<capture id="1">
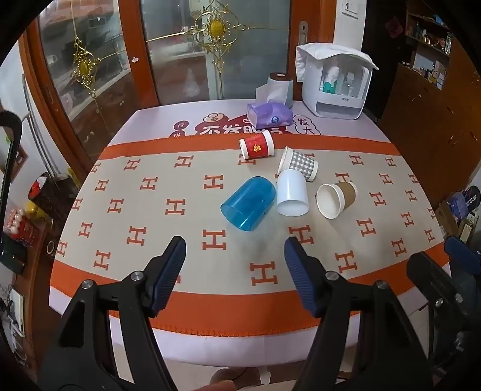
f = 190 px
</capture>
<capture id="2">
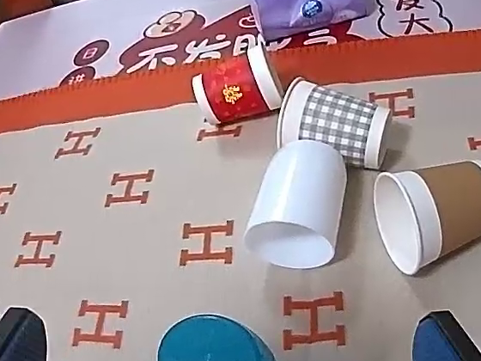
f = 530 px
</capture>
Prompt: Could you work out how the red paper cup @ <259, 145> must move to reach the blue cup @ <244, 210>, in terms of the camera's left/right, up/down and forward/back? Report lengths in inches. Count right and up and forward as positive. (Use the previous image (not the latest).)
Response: [-1.7, -5.8, -4.5]

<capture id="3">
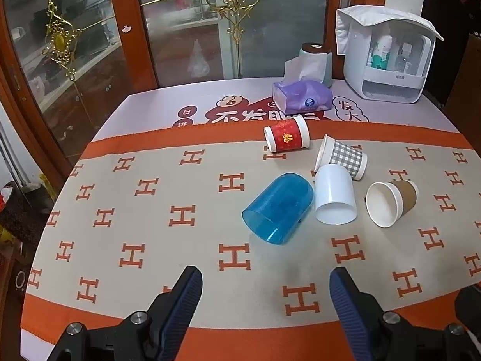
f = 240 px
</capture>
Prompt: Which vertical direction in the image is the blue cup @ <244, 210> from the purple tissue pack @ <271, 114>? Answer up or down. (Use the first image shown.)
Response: down

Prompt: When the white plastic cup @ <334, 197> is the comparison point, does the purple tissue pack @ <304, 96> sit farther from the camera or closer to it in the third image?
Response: farther

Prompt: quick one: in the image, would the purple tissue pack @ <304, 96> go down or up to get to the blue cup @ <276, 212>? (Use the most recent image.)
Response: down

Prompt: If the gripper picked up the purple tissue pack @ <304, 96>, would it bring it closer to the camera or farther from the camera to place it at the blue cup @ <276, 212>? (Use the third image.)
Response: closer

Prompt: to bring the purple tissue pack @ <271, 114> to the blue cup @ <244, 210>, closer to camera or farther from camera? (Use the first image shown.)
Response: closer

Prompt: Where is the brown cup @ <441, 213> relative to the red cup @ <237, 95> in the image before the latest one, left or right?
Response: right

